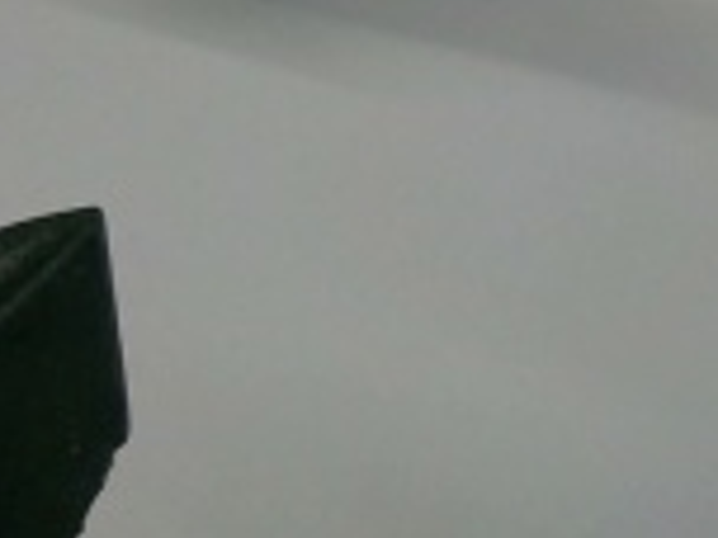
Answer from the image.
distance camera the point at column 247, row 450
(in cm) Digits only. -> 21.8
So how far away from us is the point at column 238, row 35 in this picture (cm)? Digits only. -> 31.7
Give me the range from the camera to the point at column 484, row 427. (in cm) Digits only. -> 21.0
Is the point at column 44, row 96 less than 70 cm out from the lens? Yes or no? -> yes
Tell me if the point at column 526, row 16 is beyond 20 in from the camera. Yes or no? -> no
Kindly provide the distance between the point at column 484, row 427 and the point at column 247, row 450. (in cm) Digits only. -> 4.8
